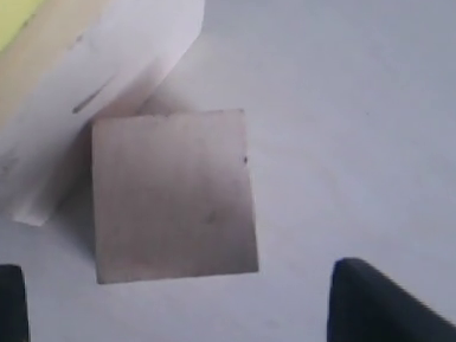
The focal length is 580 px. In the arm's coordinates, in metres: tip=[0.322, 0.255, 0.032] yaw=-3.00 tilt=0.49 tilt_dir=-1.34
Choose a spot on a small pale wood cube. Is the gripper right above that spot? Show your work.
Small pale wood cube: pixel (174, 204)
Where the gripper would land: (181, 280)
Gap right in the picture ≈ -0.002 m
Gap up in the picture ≈ 0.021 m
Picture right, in the arm's axes = (cos(yaw), sin(yaw)) = (cos(-3.00), sin(-3.00)) = (-0.990, -0.141)
Picture up, in the arm's axes = (-sin(yaw), cos(yaw)) = (0.141, -0.990)
Move = gap right * picture right + gap up * picture up = -0.002 * (-0.990, -0.141) + 0.021 * (0.141, -0.990) = (0.005, -0.021) m
Target = tip + move = (0.322, 0.255) + (0.005, -0.021) = (0.327, 0.234) m
Length of the move = sqrt(0.005^2 + (-0.021)^2) = 0.022 m
Lined up (within 0.02 m)? 0.022 >= 0.02, so no
